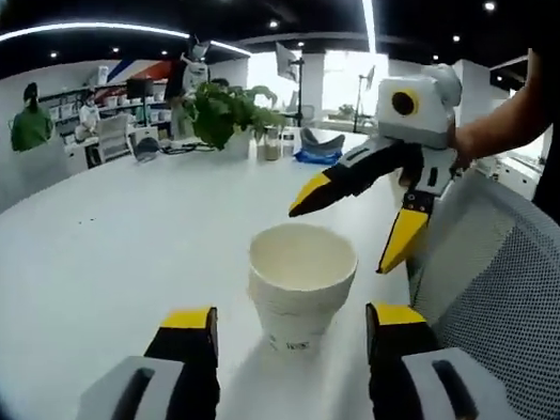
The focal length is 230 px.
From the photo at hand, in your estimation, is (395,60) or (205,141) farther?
(395,60)

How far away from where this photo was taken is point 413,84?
147mm

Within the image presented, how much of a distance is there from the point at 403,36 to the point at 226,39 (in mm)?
4250

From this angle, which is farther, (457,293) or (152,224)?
(152,224)

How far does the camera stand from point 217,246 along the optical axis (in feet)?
1.113

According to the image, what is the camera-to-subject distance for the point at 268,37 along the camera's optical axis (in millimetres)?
4405

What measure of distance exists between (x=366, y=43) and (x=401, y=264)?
590.7 centimetres

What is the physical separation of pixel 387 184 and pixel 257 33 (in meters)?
5.593

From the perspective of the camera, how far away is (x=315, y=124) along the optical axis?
3.608 m

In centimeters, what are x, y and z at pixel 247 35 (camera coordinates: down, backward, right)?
(-429.6, -432.9, -86.5)

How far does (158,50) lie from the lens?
13.556ft

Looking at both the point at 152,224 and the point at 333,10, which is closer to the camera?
the point at 152,224

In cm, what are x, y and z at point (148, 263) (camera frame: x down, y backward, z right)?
(8.0, -28.5, -19.5)

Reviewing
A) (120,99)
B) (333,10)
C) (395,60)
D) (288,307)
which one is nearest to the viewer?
(288,307)

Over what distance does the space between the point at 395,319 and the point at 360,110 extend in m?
3.425

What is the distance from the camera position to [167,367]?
51mm

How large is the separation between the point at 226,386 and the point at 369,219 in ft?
1.256

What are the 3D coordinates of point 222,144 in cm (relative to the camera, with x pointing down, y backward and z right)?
(-23.6, -78.1, -21.0)

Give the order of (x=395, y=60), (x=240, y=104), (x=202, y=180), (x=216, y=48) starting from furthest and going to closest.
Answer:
1. (x=216, y=48)
2. (x=395, y=60)
3. (x=240, y=104)
4. (x=202, y=180)

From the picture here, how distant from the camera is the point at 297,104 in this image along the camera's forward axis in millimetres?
2148

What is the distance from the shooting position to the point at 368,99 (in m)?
4.706

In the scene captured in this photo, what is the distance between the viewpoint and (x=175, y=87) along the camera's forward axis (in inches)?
53.24

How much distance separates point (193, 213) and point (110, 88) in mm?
5732
